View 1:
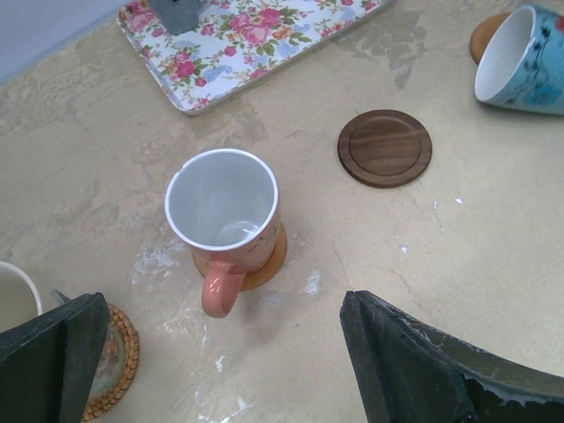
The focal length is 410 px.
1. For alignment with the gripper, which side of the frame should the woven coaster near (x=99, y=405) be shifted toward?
right
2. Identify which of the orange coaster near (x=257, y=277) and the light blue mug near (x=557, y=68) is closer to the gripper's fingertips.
orange coaster
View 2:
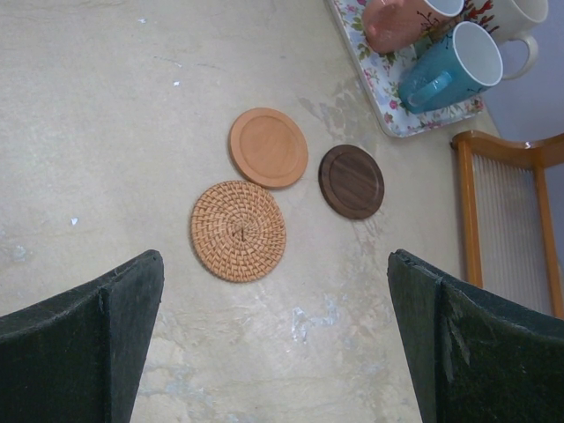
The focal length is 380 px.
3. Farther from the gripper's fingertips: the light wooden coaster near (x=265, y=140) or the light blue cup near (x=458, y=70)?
light blue cup
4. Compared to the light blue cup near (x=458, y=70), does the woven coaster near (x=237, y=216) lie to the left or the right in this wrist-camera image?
left
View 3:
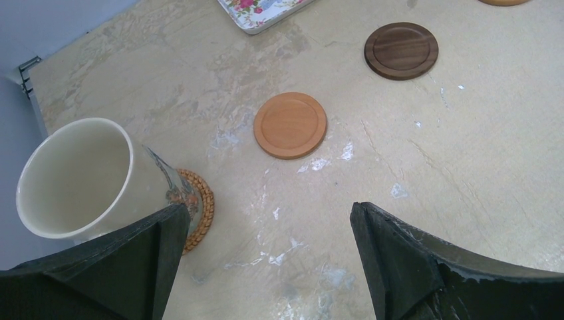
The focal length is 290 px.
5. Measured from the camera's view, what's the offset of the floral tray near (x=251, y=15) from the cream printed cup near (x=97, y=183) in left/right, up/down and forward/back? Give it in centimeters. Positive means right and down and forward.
(12.0, -24.4, 17.6)
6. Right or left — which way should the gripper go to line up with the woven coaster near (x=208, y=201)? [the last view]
left
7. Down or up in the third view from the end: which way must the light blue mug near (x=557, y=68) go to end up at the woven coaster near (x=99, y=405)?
down
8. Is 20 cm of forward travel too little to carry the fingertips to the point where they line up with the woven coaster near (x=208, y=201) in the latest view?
No
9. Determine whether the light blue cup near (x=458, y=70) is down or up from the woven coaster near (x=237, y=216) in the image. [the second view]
up
